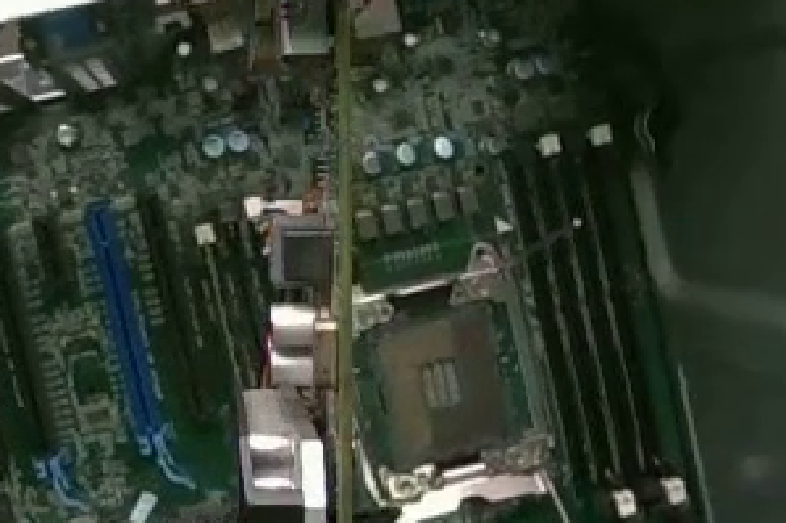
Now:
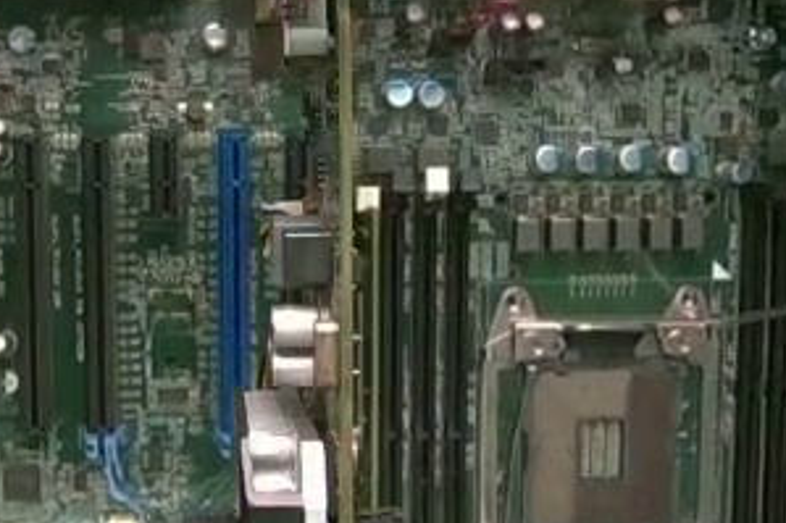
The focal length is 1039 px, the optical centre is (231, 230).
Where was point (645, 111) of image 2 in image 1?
[412, 115]
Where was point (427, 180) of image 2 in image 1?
[246, 208]
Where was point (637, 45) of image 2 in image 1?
[394, 66]
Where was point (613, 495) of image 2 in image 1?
[460, 418]
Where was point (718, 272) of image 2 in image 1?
[502, 225]
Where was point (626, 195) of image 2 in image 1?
[413, 183]
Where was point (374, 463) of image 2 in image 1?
hidden
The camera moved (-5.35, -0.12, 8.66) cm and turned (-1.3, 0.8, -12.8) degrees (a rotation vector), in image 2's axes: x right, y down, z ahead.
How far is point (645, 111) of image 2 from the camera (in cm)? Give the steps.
In image 1: (412, 115)
Lens distortion: small
Without the rotation = (412, 115) rotated by (1.3, -0.8, 12.8) degrees = (421, 133)
Parallax in x = 421 − 645 = -224 px
Pixels from centre = 421 − 231 = 190 px
Depth = (focal length × move right − pixels from centre × move ahead) ÷ parallax = (1039 × (-5.35) − 190 × 8.66) ÷ (-224) = (-5558.65 − 1645.4) ÷ (-224) = -7204.05 ÷ (-224) = 32.2 cm
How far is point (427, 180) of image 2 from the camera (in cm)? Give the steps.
In image 1: (246, 208)
Lens distortion: small
Without the rotation = (246, 208) rotated by (1.3, -0.8, 12.8) degrees = (239, 187)
Parallax in x = 239 − 427 = -188 px
Pixels from centre = 239 − 231 = 8 px
Depth = (focal length × move right − pixels from centre × move ahead) ÷ parallax = (1039 × (-5.35) − 8 × 8.66) ÷ (-188) = (-5558.65 − 69.28) ÷ (-188) = -5627.93 ÷ (-188) = 29.9 cm
